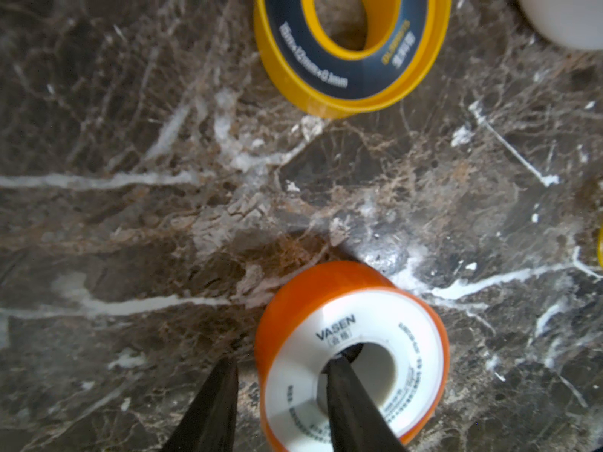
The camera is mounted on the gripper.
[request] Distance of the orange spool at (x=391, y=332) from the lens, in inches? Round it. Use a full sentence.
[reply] The camera is separated from the orange spool at (x=391, y=332) by 4 inches.
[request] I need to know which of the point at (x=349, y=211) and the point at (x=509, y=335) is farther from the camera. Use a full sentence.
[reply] Of the point at (x=349, y=211) and the point at (x=509, y=335), the one with the larger depth is the point at (x=509, y=335).
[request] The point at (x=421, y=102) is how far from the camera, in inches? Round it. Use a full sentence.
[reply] In camera coordinates, the point at (x=421, y=102) has a depth of 4 inches.
